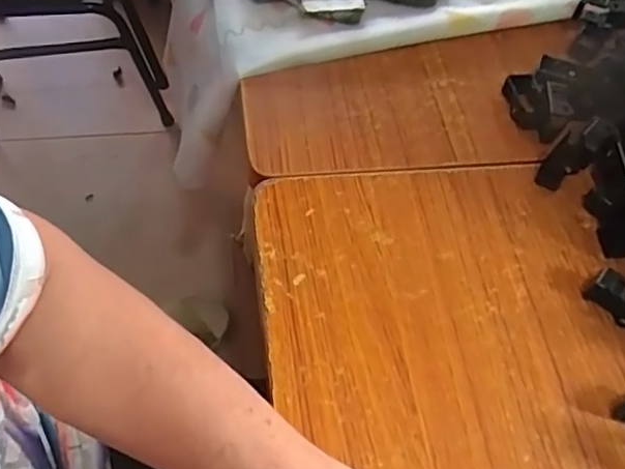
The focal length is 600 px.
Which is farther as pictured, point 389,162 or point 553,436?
point 389,162

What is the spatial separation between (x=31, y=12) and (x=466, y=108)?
73.4 centimetres

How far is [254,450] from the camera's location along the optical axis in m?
0.30

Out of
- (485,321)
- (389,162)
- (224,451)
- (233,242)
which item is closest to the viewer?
(224,451)

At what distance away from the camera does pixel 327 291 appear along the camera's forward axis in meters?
0.41

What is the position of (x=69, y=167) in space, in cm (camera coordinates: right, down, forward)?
(-46.4, -12.9, 111.9)

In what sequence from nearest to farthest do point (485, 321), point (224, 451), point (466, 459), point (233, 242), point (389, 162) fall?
point (224, 451)
point (466, 459)
point (485, 321)
point (389, 162)
point (233, 242)

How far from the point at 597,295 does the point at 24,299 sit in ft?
1.16

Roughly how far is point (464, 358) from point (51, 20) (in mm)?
843

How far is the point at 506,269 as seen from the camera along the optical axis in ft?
1.41

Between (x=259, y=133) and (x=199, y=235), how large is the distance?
630mm

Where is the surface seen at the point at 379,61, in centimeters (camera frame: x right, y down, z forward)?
(5.6, -14.7, 51.1)

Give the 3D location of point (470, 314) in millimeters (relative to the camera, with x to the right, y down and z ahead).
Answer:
(104, 53, 412)

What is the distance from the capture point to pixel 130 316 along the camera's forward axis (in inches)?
12.29

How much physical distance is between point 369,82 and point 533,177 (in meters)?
0.15

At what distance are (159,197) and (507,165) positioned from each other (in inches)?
29.46

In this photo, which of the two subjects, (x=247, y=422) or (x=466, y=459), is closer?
(x=247, y=422)

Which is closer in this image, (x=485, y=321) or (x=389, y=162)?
(x=485, y=321)

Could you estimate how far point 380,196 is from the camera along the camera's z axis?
448 mm

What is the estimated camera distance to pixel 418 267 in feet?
1.40

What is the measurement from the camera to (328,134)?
46.9 centimetres

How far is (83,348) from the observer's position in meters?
0.30

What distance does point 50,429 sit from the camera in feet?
1.36
